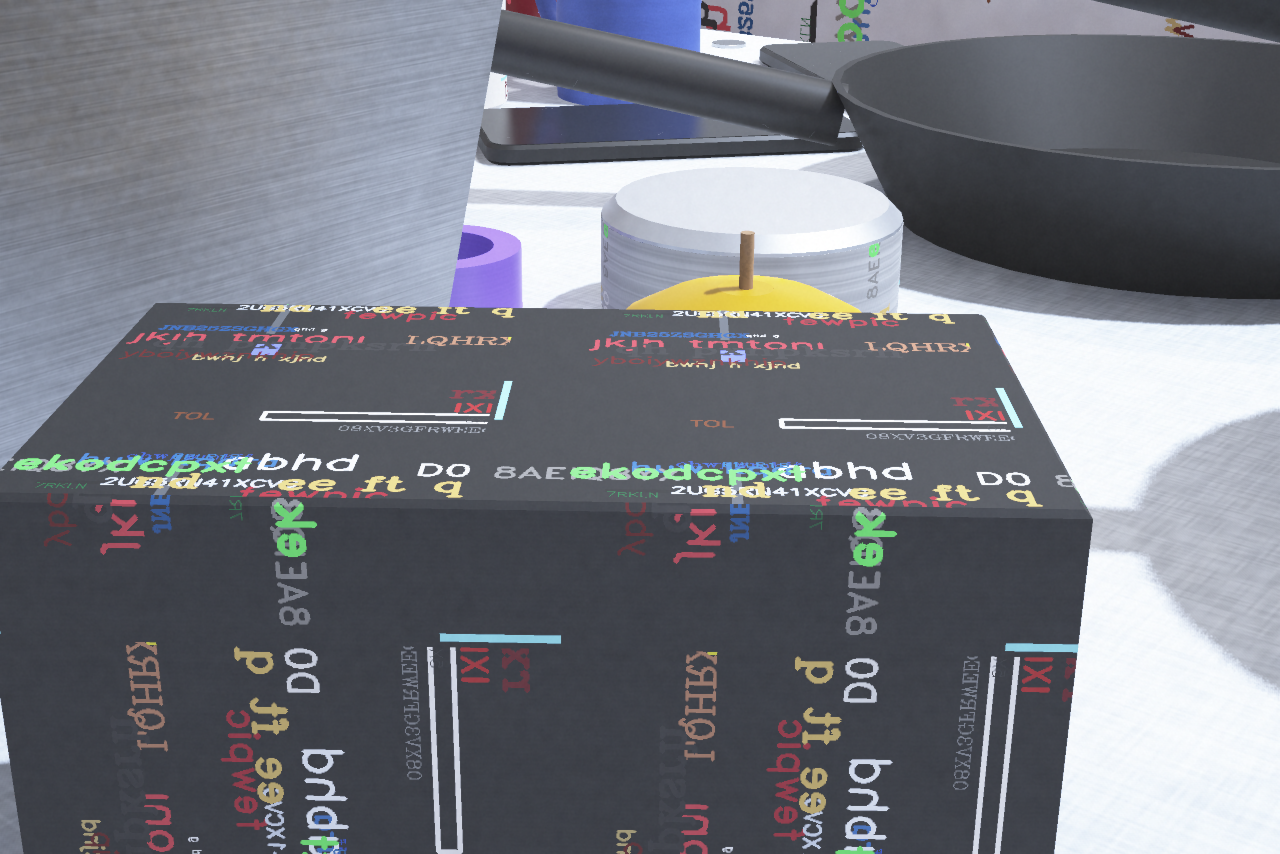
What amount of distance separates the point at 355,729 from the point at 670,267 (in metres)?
0.268

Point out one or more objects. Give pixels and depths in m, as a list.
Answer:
- can (785, 217): 0.464 m
- coin (729, 44): 0.932 m

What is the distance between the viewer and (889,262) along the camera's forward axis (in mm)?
468

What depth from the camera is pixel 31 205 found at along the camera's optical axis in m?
0.281

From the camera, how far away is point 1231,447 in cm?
40.7

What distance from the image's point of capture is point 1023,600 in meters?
0.193

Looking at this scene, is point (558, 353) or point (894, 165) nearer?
point (558, 353)

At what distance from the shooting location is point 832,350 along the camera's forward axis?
9.40 inches

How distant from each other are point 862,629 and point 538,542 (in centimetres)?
3.8

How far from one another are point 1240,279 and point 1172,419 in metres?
0.107

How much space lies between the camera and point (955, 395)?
22.3 cm

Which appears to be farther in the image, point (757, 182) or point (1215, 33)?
point (1215, 33)

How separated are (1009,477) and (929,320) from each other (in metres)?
0.058

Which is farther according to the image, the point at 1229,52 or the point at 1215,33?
the point at 1215,33

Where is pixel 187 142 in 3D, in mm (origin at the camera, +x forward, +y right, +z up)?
(302, -80, 50)

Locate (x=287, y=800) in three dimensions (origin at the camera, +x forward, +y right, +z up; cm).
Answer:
(20.5, -4.2, -4.5)

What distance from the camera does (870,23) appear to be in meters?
1.080

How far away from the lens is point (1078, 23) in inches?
39.23
